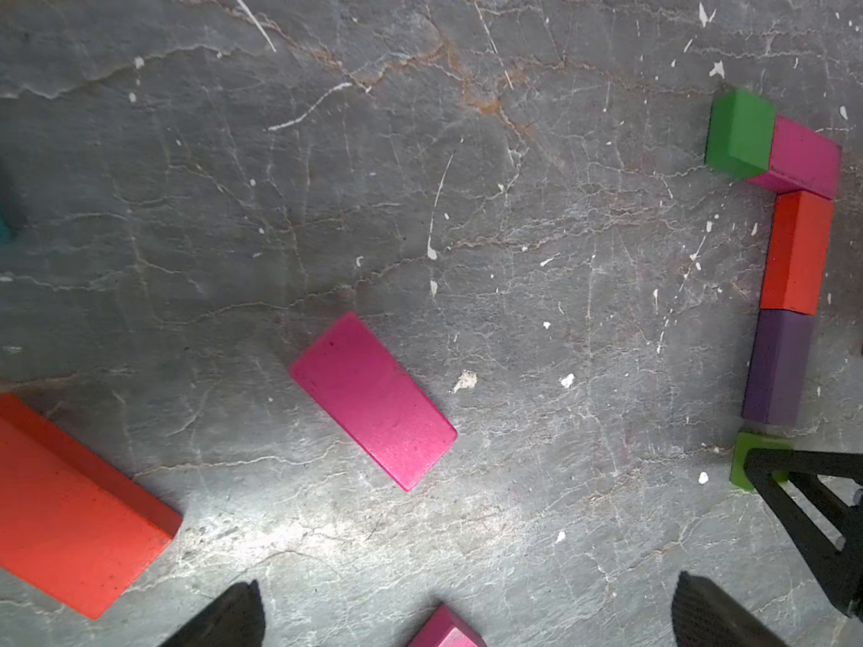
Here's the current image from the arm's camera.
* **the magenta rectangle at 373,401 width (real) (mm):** 28
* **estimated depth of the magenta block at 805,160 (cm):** 23
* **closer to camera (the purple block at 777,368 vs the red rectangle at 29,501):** red rectangle
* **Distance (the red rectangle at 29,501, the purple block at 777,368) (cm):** 32
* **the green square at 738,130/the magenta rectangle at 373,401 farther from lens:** green square
